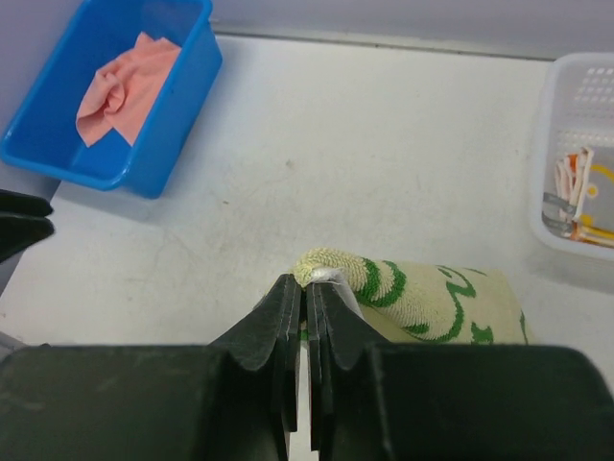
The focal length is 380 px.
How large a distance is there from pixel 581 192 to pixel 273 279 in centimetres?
43.0

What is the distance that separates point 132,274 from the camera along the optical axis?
660 millimetres

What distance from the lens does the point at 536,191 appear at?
1.408 ft

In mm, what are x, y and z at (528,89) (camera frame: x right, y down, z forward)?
(350, -218, 585)

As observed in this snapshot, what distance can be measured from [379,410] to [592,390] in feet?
0.06

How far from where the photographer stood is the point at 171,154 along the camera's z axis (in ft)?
2.25

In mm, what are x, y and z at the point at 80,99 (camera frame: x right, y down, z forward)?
(-467, -269, 776)

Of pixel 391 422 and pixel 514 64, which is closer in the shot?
pixel 391 422

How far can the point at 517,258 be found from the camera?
1.667ft

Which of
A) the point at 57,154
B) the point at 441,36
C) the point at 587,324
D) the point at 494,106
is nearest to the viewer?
the point at 587,324

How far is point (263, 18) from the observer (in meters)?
0.77

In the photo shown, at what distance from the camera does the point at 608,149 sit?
1.572ft

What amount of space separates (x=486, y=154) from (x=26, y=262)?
856 millimetres

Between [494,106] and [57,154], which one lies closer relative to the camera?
[494,106]

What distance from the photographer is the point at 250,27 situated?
0.79m

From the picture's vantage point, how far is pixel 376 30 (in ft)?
2.29

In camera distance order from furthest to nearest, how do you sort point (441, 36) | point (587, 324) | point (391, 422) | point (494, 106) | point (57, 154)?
point (57, 154) → point (441, 36) → point (494, 106) → point (587, 324) → point (391, 422)

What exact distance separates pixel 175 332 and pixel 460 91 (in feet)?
1.99

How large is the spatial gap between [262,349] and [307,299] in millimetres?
44

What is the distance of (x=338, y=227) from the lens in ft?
1.94

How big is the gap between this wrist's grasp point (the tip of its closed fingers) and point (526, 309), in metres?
0.45

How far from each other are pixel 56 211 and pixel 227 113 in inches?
15.83

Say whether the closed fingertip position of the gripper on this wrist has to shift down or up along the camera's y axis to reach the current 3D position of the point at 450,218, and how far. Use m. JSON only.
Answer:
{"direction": "up", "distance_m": 0.034}

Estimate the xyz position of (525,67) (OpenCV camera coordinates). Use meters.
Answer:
(0.354, -0.259, 0.600)

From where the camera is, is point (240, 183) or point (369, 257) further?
point (240, 183)

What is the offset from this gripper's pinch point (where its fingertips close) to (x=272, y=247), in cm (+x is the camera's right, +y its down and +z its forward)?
(-4.8, 1.0, 45.8)

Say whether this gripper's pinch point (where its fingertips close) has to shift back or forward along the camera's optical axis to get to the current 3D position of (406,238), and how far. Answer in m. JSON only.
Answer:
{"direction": "forward", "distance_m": 0.408}
